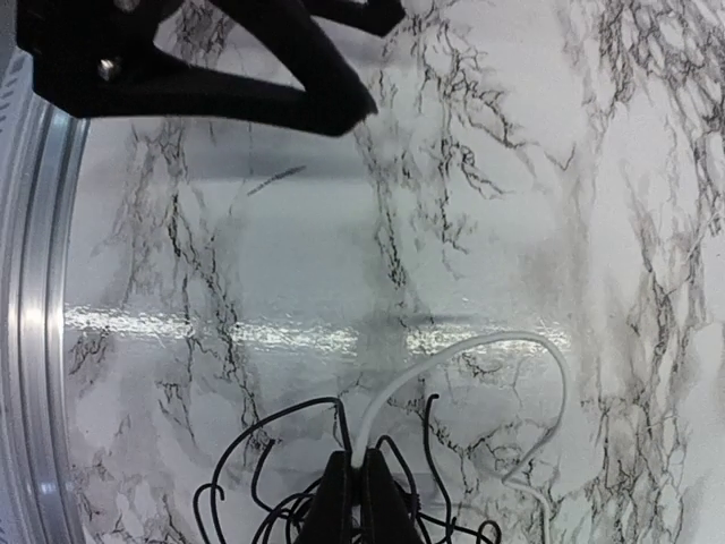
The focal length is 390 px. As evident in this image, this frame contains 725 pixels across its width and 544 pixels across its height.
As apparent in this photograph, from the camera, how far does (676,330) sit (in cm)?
14.9

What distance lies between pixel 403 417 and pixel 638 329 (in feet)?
0.392

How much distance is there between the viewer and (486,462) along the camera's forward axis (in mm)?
150

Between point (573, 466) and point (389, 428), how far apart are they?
91mm

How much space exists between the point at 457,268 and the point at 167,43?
0.665 ft

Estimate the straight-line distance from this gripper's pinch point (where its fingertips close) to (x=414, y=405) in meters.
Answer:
0.067

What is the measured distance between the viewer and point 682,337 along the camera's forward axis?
0.485 ft

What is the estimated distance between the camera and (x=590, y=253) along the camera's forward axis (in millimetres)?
156

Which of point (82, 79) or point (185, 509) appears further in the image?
point (185, 509)

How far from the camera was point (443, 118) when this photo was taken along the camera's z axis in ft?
0.549

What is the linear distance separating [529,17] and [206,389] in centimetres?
25.3

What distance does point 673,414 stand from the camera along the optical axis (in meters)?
0.144

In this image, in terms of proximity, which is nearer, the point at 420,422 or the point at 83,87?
the point at 83,87

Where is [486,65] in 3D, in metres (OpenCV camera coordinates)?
(0.066, -0.101, 0.169)

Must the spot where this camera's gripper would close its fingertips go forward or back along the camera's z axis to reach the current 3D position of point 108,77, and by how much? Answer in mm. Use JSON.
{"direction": "back", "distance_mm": 19}

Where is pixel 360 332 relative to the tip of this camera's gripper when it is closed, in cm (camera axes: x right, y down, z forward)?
(0.2, -2.6, 6.7)

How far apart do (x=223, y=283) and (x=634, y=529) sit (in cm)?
24.8

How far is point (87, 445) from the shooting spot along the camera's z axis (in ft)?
0.537

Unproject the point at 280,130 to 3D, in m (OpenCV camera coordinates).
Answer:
(-0.034, -0.064, 0.172)

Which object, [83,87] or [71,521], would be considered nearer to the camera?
[83,87]

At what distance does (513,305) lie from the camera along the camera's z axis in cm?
15.7

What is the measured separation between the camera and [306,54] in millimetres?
78

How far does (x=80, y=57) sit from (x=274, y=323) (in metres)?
0.124

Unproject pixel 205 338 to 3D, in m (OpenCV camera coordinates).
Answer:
(-0.066, 0.031, 0.165)

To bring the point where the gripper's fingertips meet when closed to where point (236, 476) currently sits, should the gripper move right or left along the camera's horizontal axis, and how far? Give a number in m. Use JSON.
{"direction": "left", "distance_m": 0.055}
